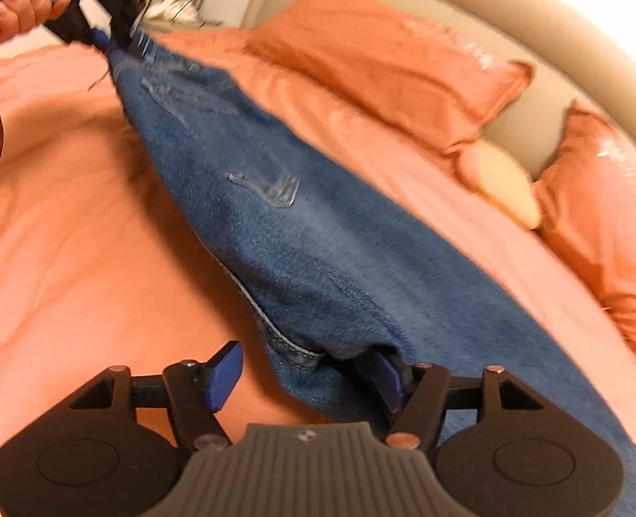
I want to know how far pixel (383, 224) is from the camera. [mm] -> about 297 mm
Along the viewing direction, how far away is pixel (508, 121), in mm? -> about 700 mm
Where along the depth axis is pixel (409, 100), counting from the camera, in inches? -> about 23.4 in
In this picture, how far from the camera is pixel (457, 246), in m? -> about 0.362 m
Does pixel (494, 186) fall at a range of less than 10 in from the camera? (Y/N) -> N
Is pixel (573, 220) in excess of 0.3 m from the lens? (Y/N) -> Y
